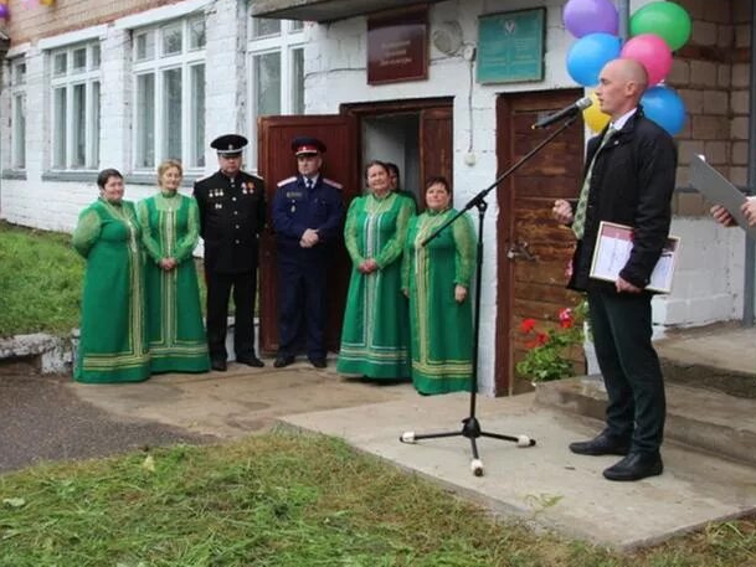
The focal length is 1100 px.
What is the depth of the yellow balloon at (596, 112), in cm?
582.4
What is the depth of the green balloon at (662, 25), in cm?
563.7
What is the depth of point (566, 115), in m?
4.660
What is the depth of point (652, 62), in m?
5.438
